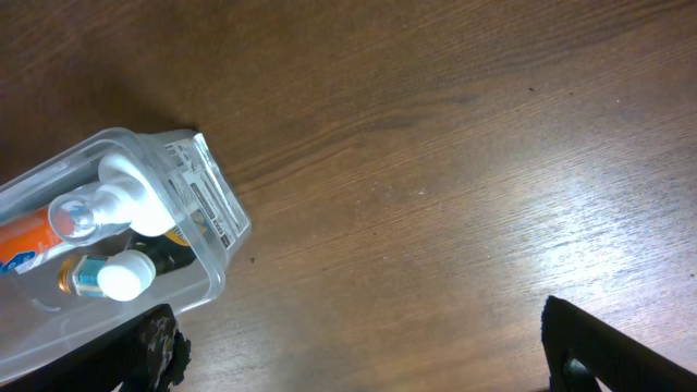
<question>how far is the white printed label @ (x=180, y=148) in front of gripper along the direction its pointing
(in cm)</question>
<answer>18.6 centimeters</answer>
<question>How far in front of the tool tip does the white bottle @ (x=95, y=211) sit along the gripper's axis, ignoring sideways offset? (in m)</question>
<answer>0.099 meters</answer>
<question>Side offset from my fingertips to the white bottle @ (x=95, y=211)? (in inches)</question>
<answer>left: 5.5 inches</answer>
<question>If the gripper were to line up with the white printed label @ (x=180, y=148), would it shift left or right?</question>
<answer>left</answer>
